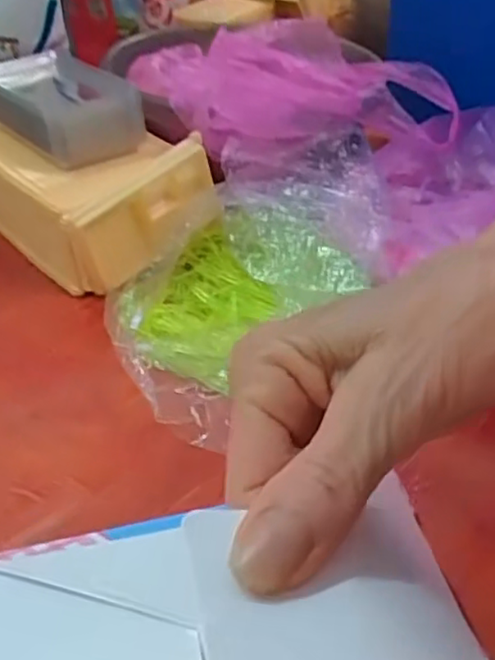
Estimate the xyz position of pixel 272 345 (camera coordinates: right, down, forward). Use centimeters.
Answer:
(0.7, 0.4, 17.0)

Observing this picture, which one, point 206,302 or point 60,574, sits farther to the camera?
point 206,302

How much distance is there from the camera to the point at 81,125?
1.901 feet

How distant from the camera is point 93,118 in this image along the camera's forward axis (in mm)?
589

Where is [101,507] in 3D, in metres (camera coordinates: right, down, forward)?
(-0.086, 0.108, 0.396)

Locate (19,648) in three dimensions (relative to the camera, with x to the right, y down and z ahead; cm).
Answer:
(-6.0, 8.5, 17.4)

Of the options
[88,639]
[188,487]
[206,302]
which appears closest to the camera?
[88,639]

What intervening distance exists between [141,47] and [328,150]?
0.323 metres

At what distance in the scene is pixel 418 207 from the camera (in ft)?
1.871

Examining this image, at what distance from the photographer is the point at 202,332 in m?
0.505

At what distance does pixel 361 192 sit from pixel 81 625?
40.3 cm

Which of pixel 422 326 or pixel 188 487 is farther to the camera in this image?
pixel 188 487

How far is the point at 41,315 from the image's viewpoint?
557 millimetres

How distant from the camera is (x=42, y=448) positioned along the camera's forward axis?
43.8 cm

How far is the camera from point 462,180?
0.646 m

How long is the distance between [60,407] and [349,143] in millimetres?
324

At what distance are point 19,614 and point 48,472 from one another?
0.245m

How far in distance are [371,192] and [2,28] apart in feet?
1.213

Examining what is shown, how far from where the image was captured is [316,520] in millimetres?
138

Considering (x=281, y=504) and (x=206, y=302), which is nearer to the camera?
(x=281, y=504)

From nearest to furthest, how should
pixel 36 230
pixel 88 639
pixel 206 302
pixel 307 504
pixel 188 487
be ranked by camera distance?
pixel 307 504 → pixel 88 639 → pixel 188 487 → pixel 206 302 → pixel 36 230

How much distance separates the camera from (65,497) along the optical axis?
1.320ft

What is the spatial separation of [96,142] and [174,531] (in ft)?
1.489
